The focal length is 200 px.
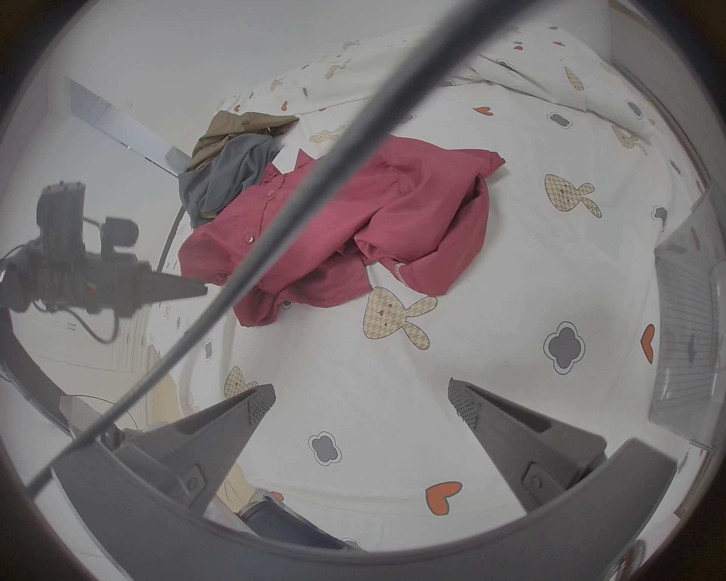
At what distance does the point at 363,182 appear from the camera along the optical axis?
0.615 feet

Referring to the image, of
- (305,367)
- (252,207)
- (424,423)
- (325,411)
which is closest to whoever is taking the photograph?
(424,423)

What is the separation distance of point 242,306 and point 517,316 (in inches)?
13.43

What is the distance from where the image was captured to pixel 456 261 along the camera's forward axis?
0.161 m

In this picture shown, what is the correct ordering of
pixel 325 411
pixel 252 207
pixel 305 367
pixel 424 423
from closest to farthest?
1. pixel 424 423
2. pixel 325 411
3. pixel 305 367
4. pixel 252 207

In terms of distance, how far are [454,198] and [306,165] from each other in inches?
10.48

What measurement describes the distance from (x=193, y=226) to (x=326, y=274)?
0.611m

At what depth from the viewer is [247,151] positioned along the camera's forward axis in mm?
369

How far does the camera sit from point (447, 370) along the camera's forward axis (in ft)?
0.569

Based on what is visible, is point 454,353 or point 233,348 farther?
point 233,348

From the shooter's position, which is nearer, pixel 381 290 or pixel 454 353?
pixel 454 353

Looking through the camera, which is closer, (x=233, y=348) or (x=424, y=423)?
(x=424, y=423)

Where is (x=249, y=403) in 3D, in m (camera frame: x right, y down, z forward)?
(-0.048, 0.048, 0.069)

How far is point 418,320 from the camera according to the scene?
0.198 m

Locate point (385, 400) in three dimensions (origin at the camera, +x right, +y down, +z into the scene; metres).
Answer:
(0.024, 0.115, 0.189)

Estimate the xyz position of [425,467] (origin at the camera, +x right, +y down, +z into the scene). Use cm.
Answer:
(6.4, 18.0, 15.2)

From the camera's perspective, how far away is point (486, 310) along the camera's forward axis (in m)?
0.172

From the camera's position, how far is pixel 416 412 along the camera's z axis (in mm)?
174

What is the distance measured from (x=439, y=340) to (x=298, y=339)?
17.8 cm

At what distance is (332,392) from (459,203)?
0.758 ft

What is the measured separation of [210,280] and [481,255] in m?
0.438

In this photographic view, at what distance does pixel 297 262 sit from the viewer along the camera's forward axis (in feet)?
0.741
